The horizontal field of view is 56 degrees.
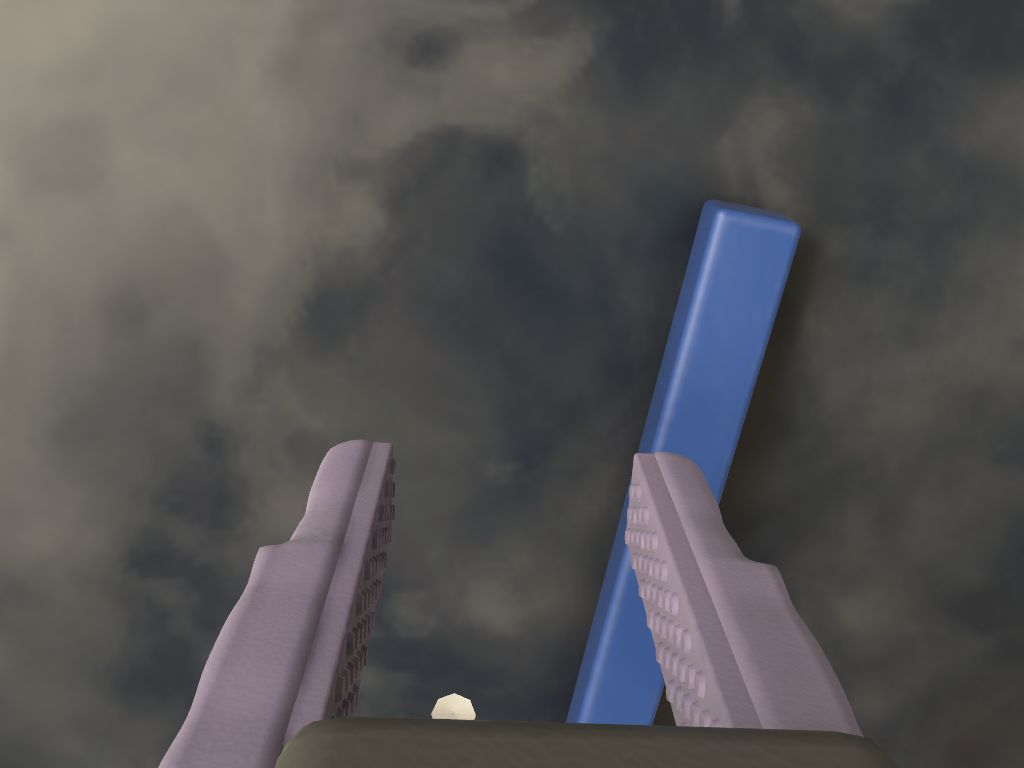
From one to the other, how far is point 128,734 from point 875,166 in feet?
0.729

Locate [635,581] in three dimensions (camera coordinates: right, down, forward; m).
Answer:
(0.028, 0.044, 0.215)

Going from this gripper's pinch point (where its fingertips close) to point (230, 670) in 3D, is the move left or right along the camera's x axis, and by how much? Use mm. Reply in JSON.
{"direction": "left", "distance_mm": 30}

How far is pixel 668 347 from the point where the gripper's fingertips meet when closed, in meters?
0.058

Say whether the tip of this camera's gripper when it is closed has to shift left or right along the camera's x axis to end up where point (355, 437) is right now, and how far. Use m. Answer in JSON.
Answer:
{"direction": "left", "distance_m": 0.035}

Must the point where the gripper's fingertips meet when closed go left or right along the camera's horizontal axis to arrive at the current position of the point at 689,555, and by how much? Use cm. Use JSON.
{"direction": "right", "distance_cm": 2.4}

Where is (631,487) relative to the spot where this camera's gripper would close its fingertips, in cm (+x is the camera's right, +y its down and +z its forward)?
(2.0, -0.1, -0.5)

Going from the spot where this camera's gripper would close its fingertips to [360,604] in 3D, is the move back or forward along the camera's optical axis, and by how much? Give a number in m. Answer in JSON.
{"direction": "back", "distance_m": 0.048}

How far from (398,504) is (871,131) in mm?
130

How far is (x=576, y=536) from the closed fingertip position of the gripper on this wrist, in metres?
0.064

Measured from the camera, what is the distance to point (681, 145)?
0.197m

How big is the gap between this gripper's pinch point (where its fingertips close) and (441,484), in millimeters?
57

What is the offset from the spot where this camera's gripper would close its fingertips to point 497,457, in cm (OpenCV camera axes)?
(-0.3, -0.2, 5.2)

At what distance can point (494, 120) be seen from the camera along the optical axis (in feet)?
0.641

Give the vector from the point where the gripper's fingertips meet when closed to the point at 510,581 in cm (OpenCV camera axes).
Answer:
(0.0, 2.9, 6.3)

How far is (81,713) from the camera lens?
0.791ft

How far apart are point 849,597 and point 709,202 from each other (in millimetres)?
105

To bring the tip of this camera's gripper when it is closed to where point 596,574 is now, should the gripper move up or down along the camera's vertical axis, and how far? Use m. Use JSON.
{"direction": "down", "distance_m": 0.027}

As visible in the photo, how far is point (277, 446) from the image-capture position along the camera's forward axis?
0.218 m

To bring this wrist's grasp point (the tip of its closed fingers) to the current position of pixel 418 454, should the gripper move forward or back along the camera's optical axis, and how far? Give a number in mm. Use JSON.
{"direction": "forward", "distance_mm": 52}
